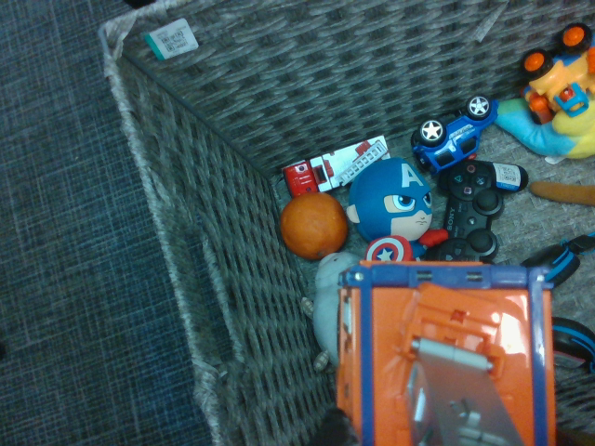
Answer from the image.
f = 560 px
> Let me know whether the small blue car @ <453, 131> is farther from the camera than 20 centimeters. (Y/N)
Y
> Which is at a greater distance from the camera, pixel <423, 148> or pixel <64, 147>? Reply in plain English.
Comparing pixel <423, 148> with pixel <64, 147>, the object at greater depth is pixel <64, 147>.
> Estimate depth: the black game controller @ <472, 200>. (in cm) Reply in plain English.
The black game controller @ <472, 200> sits 35.3 centimeters from the camera.
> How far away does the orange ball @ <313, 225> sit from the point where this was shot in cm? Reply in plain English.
In camera coordinates, the orange ball @ <313, 225> has a depth of 35.3 centimeters.
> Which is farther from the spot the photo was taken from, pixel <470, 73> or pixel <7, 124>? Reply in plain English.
Between pixel <7, 124> and pixel <470, 73>, the one that lies farther from the camera is pixel <7, 124>.
